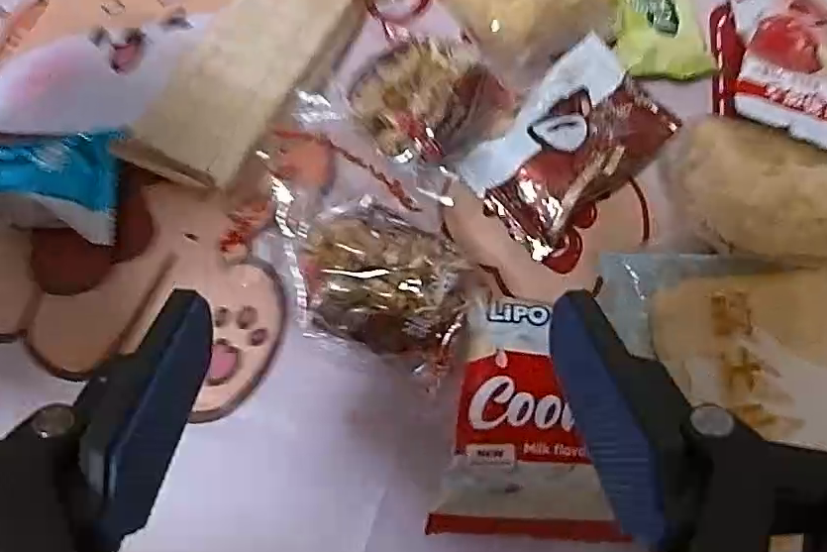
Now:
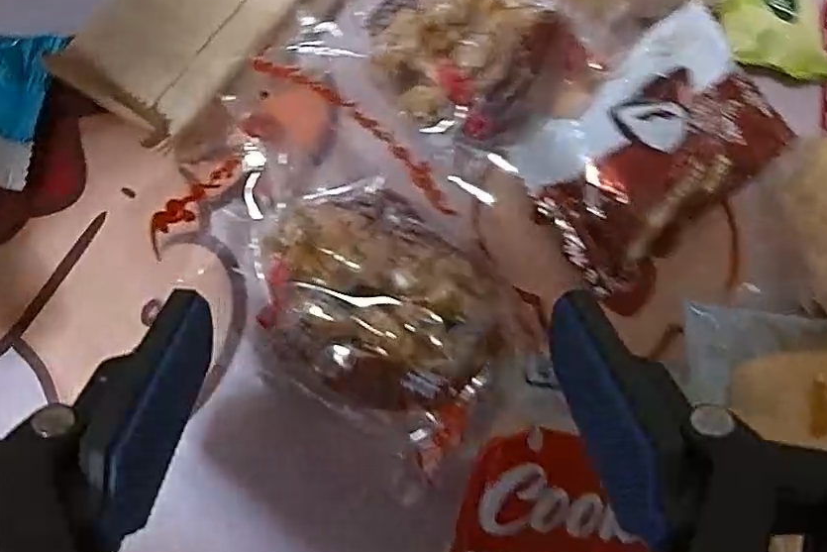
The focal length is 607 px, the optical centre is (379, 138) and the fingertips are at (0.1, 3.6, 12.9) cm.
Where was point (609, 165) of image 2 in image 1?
[531, 166]
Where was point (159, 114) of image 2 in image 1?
[208, 175]
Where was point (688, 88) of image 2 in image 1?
[588, 102]
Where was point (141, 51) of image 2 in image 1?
[184, 132]
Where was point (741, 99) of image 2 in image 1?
[632, 102]
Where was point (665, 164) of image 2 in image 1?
[572, 159]
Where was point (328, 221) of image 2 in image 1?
[338, 228]
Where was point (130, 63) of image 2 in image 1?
[178, 142]
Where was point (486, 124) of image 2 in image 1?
[437, 150]
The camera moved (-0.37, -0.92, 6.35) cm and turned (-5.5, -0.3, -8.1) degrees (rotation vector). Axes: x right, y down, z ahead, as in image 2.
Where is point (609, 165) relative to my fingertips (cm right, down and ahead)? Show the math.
In image 1: (531, 166)
Lens distortion: too large to triangulate
Estimated depth ≈ 14.0 cm
Right of the camera ≈ 5.6 cm
Down from the camera ≈ 0.7 cm
Offset = (right, down, depth) − fingertips = (5.6, 0.7, 14.0) − (0.1, 3.6, 12.9) = (5.5, -2.9, 1.1) cm
Would closing now pinch that exact spot? no
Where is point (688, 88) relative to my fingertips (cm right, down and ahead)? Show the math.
In image 1: (588, 102)
Lens distortion: too large to triangulate
Estimated depth ≈ 14.9 cm
Right of the camera ≈ 8.4 cm
Down from the camera ≈ -1.4 cm
Offset = (right, down, depth) − fingertips = (8.4, -1.4, 14.9) − (0.1, 3.6, 12.9) = (8.3, -5.0, 2.0) cm
Would closing now pinch that exact spot? no
